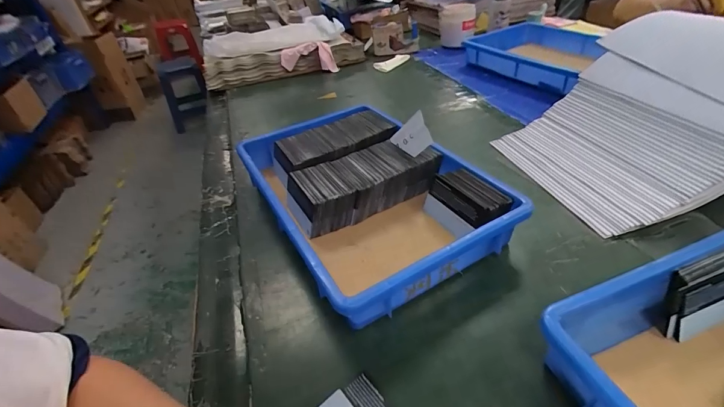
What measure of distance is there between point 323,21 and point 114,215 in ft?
4.742

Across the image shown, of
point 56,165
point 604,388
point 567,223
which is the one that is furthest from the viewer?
point 56,165

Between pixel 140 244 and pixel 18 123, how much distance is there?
79.7 cm

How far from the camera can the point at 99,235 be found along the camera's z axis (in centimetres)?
159.0

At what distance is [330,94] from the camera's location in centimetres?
79.5

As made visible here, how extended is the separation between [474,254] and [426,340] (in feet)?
0.340

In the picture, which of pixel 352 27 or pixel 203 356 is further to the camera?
pixel 352 27

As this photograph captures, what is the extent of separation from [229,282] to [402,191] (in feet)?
0.805

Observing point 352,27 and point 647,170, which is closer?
point 647,170

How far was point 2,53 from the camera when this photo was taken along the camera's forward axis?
1.492 meters

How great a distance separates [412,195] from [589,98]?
327 mm

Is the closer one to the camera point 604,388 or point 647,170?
point 604,388

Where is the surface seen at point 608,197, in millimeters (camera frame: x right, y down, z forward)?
(320, -8, 447)

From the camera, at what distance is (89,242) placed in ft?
5.098

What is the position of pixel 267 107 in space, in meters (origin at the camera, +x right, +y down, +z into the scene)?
(-0.231, -0.236, 0.842)

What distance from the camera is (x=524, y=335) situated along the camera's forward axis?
12.58 inches

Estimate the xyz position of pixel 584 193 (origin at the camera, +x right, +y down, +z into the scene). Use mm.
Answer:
(303, -14, 467)

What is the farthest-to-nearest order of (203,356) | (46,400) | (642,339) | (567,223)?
(567,223) > (203,356) > (642,339) > (46,400)

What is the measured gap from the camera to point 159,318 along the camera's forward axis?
129.0 cm

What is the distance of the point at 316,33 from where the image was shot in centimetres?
95.6

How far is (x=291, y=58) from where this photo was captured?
2.978 feet

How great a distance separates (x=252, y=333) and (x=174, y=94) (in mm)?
2545

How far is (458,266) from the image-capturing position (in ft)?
1.197
